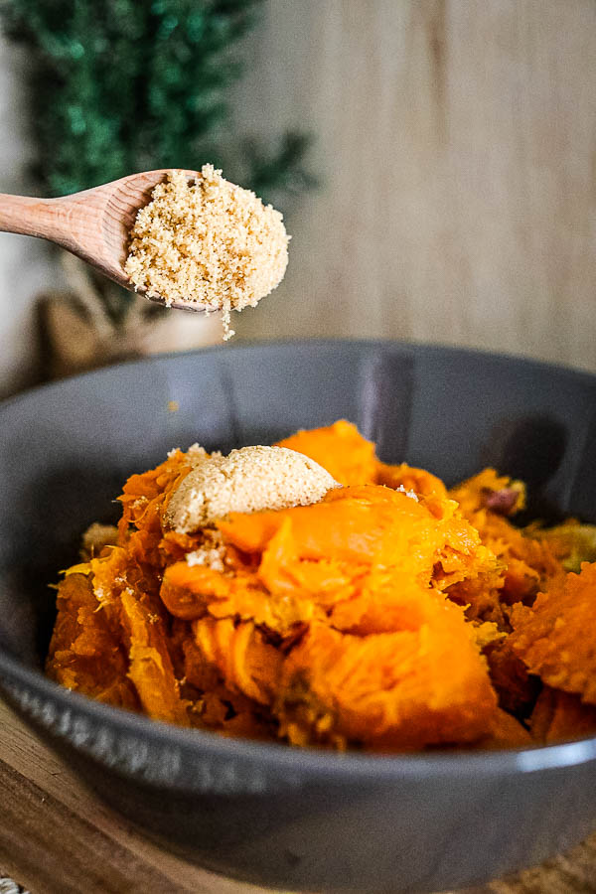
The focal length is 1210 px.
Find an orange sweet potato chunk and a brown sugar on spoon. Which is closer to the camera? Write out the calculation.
Orange sweet potato chunk: pixel (387, 686), depth ≈ 36.7 cm
Brown sugar on spoon: pixel (208, 244), depth ≈ 45.9 cm
Compare the depths: 36.7 < 45.9
Answer: orange sweet potato chunk
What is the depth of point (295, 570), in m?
0.390
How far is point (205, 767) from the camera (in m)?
0.331
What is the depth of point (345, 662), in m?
0.373
